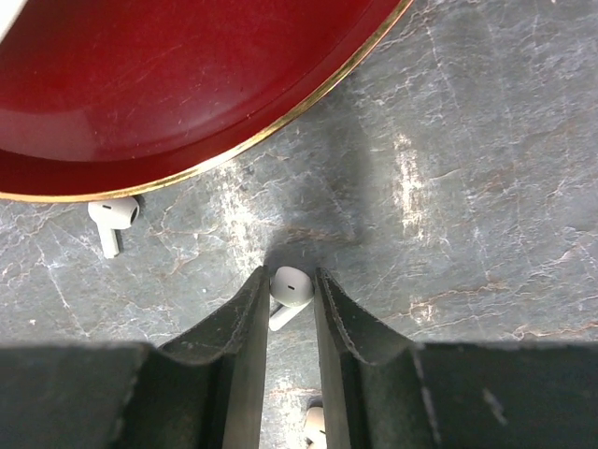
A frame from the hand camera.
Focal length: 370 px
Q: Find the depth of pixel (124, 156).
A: about 14.2 cm
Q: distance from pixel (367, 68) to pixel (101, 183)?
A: about 10.1 cm
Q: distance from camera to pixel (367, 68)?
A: about 12.6 cm
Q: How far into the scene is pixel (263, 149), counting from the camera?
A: about 13.9 cm
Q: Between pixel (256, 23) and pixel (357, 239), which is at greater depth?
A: pixel (357, 239)
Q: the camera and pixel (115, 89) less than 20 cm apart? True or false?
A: true
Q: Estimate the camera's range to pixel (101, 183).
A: about 12.7 cm
